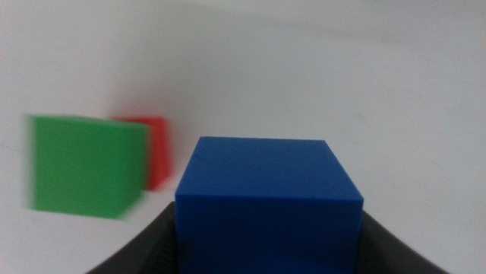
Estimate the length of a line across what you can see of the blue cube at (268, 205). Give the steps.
True size ≈ 5.2 cm
Endpoints: (175, 205), (362, 205)
Size in the image = 362 - 175 = 187 px
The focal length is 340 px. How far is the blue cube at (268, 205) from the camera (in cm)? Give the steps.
Distance from the camera = focal length × true size / size in the image = 340 × 5.2 / 187 = 9.5 cm
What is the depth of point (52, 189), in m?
0.170
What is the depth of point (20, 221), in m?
0.286
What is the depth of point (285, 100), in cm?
29.7
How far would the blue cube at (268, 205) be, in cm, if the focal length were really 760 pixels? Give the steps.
Distance from the camera = focal length × true size / size in the image = 760 × 5.2 / 187 = 21.1 cm
